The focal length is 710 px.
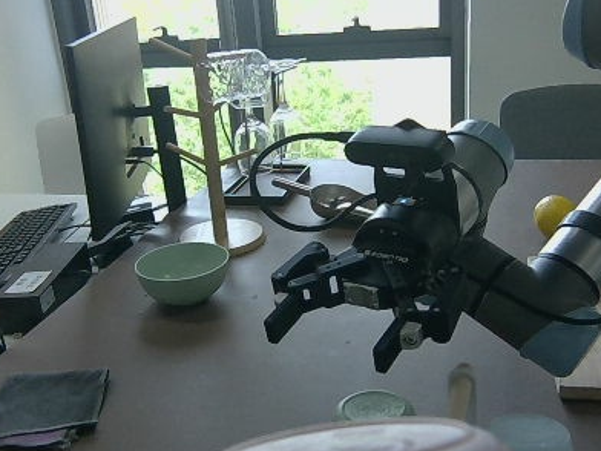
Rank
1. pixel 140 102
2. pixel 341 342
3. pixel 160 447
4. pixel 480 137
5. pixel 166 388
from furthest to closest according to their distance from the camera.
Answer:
pixel 140 102 > pixel 341 342 > pixel 166 388 > pixel 160 447 > pixel 480 137

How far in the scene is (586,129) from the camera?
205.4 centimetres

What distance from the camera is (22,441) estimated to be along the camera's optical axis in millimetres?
744

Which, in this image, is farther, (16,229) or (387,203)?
(16,229)

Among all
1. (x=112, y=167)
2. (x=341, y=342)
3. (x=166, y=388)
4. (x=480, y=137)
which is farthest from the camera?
(x=112, y=167)

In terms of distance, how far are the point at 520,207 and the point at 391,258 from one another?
77.8 centimetres

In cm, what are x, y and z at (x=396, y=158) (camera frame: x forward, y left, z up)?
(57.6, -7.8, 5.4)

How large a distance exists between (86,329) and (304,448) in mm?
933

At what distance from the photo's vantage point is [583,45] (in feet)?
2.471

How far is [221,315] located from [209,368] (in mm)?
133

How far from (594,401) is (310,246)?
0.374 metres

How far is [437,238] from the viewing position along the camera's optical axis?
1.883ft

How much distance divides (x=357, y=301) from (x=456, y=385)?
10.7 cm

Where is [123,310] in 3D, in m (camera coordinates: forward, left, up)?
(1.020, 0.251, -0.121)

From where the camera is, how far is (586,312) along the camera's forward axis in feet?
1.977

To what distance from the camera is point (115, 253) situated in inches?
56.16

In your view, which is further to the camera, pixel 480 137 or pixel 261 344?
pixel 261 344

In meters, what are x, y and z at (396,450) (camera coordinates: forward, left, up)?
(0.092, -0.012, -0.029)

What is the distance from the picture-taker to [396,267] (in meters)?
0.560

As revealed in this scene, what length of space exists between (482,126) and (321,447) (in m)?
0.619

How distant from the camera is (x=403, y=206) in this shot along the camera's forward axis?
59.4cm

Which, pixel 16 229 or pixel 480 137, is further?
pixel 16 229

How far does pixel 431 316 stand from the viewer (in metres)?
0.516
